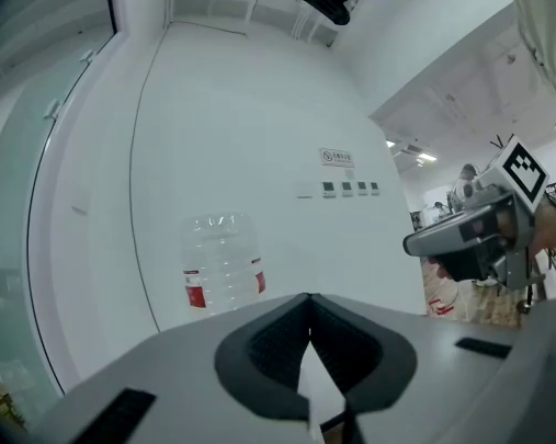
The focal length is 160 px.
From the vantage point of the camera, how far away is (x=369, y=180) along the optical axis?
1.025m

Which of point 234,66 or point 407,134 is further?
point 407,134

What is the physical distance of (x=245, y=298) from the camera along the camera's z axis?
44.8 centimetres

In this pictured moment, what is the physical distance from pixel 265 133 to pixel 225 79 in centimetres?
49.9

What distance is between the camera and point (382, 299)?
2.851ft

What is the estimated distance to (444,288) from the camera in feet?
5.659

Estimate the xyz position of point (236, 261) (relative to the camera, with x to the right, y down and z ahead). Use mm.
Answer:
(-116, 109, 455)

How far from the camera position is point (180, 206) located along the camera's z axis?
65.7cm

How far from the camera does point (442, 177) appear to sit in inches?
176.78

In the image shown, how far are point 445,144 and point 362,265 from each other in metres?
6.654

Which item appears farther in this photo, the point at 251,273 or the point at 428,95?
the point at 428,95

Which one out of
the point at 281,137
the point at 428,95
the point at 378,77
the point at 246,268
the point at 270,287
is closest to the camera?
the point at 246,268

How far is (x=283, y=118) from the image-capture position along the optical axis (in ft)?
2.976

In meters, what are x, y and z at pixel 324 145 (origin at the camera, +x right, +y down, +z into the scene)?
(0.284, -0.491, 0.961)

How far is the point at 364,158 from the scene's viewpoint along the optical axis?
1.063 metres

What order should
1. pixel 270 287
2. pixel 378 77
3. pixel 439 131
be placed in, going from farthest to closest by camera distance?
1. pixel 439 131
2. pixel 378 77
3. pixel 270 287

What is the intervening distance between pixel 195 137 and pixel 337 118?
38.57 inches

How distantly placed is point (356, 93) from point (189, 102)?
59.29 inches

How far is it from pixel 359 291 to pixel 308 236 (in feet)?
1.454

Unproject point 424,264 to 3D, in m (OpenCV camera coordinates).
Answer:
(3.519, 1.101, 3.045)

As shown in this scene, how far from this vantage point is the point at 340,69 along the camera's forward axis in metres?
1.304

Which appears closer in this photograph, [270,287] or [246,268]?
[246,268]

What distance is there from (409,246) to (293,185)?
72.6cm
